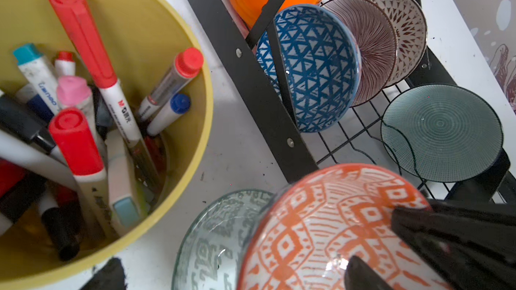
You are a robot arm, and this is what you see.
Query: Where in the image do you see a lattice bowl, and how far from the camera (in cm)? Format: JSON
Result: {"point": [405, 25], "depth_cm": 28.6}
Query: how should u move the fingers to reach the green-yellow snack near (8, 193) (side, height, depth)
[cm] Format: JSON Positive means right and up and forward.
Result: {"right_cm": null, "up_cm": null, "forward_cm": null}
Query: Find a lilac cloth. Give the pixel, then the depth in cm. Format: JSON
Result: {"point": null, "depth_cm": null}
